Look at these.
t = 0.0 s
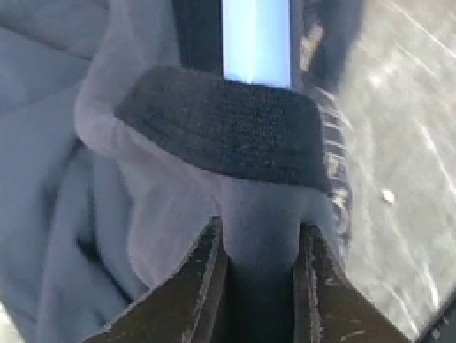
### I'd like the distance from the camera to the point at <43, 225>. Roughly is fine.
36 cm

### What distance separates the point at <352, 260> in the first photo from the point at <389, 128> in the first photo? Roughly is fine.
9 cm

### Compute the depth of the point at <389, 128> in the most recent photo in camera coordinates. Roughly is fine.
46 cm

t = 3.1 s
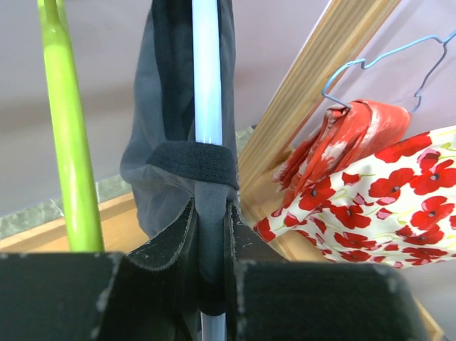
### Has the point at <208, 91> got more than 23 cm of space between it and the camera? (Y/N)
N

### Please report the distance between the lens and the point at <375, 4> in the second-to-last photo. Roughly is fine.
48 cm

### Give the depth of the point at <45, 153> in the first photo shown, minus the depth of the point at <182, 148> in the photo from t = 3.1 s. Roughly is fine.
25 cm

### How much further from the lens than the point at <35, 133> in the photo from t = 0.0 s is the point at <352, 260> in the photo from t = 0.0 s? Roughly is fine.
6 cm

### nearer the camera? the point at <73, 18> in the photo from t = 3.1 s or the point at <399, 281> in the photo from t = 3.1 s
The point at <399, 281> in the photo from t = 3.1 s

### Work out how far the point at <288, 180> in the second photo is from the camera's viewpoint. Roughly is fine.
58 cm

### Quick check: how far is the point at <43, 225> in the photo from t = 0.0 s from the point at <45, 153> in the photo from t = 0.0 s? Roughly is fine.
4 cm

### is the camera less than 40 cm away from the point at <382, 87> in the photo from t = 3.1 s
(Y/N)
N

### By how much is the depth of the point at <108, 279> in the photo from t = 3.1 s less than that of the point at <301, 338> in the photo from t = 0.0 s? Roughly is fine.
5 cm

